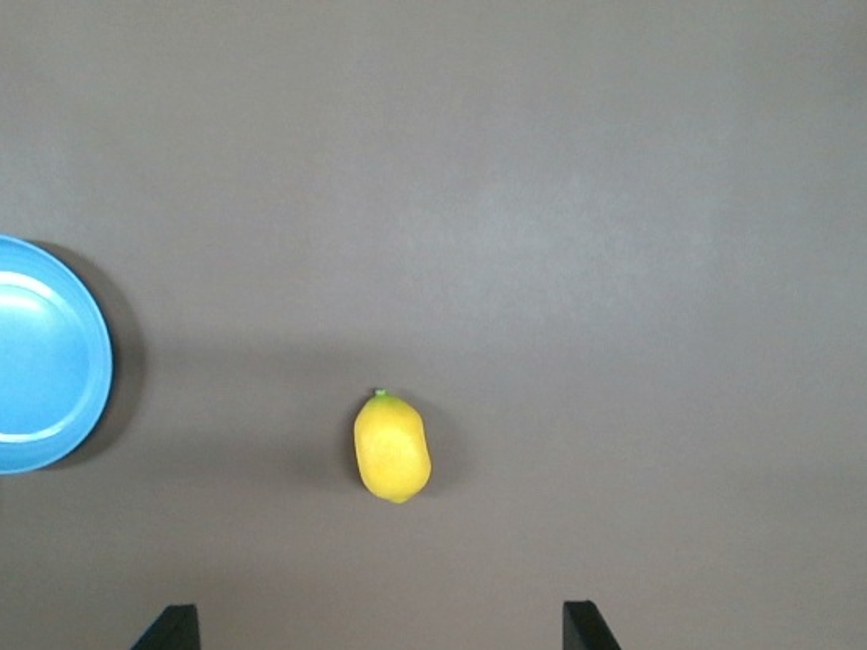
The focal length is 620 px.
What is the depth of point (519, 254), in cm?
51.5
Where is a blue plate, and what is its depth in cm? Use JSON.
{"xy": [10, 347], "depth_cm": 51.7}
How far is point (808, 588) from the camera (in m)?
0.558
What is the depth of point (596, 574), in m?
0.556
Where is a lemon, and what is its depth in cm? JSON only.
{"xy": [393, 459], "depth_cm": 47.6}
